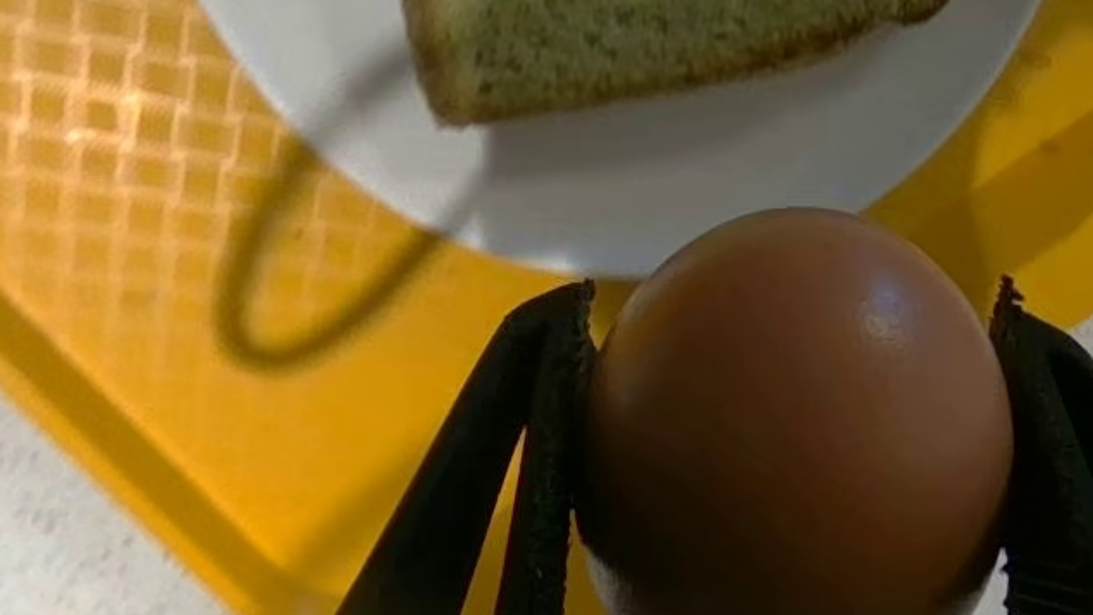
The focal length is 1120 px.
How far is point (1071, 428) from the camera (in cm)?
10.1
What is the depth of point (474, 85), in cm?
23.3
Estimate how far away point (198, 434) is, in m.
0.274
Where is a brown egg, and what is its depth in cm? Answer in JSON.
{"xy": [794, 407], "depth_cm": 9.1}
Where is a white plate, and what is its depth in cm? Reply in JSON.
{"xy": [574, 192], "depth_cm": 25.6}
